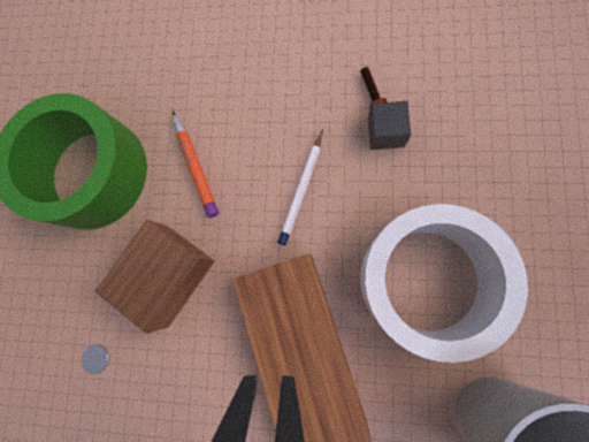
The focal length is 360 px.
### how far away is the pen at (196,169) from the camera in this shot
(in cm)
From where the picture was taken, the pen at (196,169) is about 30.8 cm away.

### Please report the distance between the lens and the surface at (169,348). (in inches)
The distance from the camera to the surface at (169,348) is 11.7 in.

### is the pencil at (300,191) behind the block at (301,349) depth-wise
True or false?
true

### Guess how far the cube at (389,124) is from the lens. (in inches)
From the viewpoint of this photo, the cube at (389,124) is 10.9 in away.

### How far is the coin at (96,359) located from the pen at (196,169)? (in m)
The distance from the coin at (96,359) to the pen at (196,169) is 0.179 m.

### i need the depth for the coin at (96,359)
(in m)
Along the camera's viewing axis, the coin at (96,359) is 0.300 m out.

